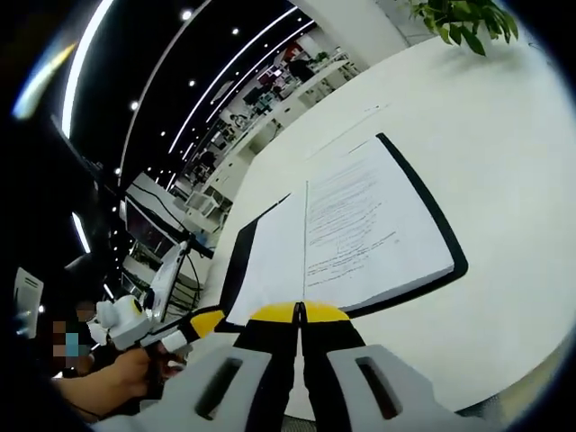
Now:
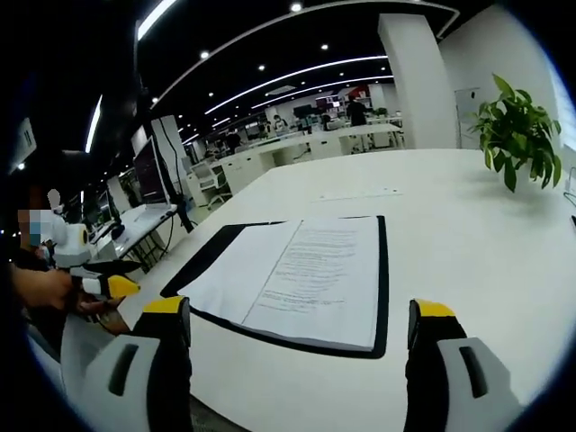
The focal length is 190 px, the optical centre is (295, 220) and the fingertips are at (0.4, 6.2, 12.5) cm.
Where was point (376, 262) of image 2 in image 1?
[403, 175]
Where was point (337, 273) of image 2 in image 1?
[370, 208]
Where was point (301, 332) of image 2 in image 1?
[369, 291]
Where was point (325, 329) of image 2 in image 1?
[393, 273]
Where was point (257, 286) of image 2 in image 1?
[299, 268]
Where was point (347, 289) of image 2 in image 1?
[391, 217]
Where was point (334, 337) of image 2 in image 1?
[408, 277]
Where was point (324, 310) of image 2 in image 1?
[379, 252]
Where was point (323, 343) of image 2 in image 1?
[400, 289]
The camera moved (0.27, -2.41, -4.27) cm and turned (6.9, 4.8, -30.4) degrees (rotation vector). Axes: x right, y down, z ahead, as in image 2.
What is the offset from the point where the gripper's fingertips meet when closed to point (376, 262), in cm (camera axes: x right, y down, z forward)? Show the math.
In image 1: (403, 175)
Lens distortion: too large to triangulate
Depth ≈ 28.5 cm
Right of the camera ≈ 13.2 cm
Down from the camera ≈ 6.8 cm
From the fingertips = (right, down, depth) − fingertips = (13.2, 6.8, 28.5) − (0.4, 6.2, 12.5) = (12.8, 0.6, 16.0) cm
Would closing now pinch that exact spot? no
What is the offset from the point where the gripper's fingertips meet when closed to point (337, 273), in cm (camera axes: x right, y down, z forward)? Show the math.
In image 1: (370, 208)
Lens distortion: small
Corrected for the turn = (370, 208) rotated by (-6.9, -4.8, 30.4) degrees = (344, 265)
Shift in y = 265 − 273 = -8 px, too small to triangulate
Depth ≈ 29.0 cm
Right of the camera ≈ 6.6 cm
Down from the camera ≈ 8.4 cm
From the fingertips = (right, down, depth) − fingertips = (6.6, 8.4, 29.0) − (0.4, 6.2, 12.5) = (6.2, 2.2, 16.5) cm
Would closing now pinch that exact spot? no
